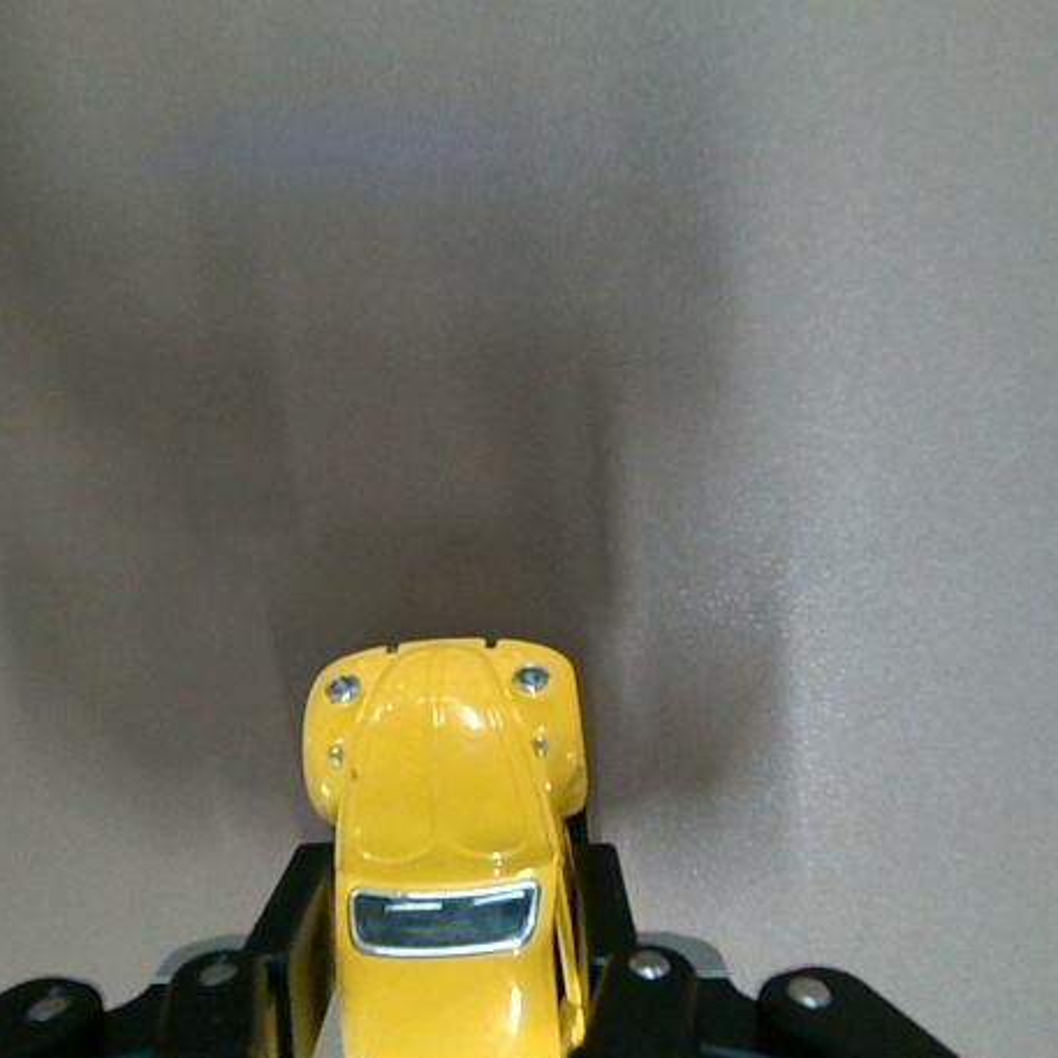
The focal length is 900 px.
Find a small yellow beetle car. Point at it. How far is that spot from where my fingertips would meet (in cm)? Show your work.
Where the fingertips would meet: at (458, 885), depth ≈ 16.4 cm
Small yellow beetle car: at (447, 776), depth ≈ 13.0 cm
Ahead = object depth - fingertip depth = 13.0 - 16.4 = -3.4 cm
Right of the fingertips ≈ 0.1 cm
Down from the fingertips ≈ -2.8 cm
Total distance = √(ahead² + right² + down²) = √((-3.4)² + 0.1² + (-2.8)²) = 4.4 cm
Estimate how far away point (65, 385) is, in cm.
15.2
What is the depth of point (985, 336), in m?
0.14
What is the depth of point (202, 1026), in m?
0.10
